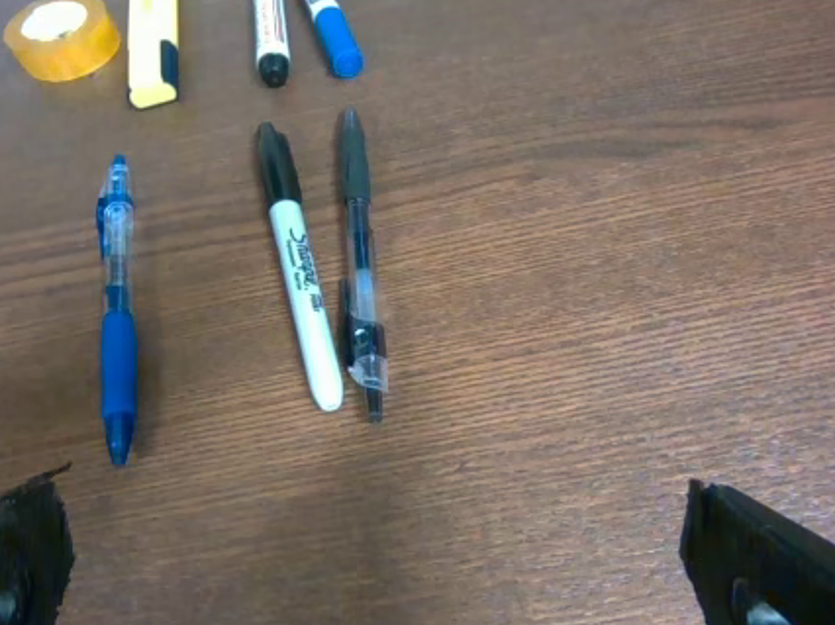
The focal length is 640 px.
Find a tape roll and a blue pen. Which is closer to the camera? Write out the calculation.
Tape roll: pixel (63, 40), depth ≈ 32.3 cm
Blue pen: pixel (116, 208), depth ≈ 26.4 cm
Depths: 26.4 < 32.3
Answer: blue pen
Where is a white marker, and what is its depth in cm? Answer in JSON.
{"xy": [281, 183], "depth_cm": 25.6}
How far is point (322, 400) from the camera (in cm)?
20.7
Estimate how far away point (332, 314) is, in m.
0.230
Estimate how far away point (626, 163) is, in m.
0.249
